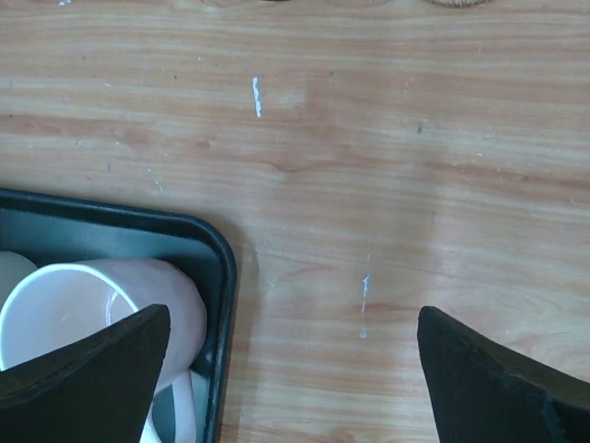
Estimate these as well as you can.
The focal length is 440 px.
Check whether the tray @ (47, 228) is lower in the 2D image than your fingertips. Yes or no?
No
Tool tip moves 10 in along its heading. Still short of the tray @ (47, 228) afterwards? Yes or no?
No
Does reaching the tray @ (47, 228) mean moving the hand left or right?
Left
